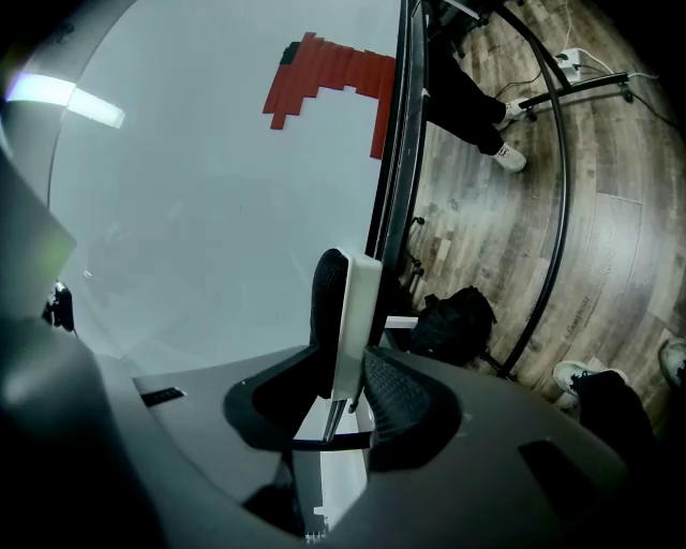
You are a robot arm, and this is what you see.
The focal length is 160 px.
how far is it the eraser at [344, 312] to the whiteboard at [213, 213]
Measure in millimeters. Just the number.
Answer:
121
Checking: how far is the whiteboard at [213, 213] from my camera right now, in millimeters? Just the number.
Answer:
101
Distance of the eraser at [344, 312] from the lens, in millimeters? Just the number.
Answer:
94
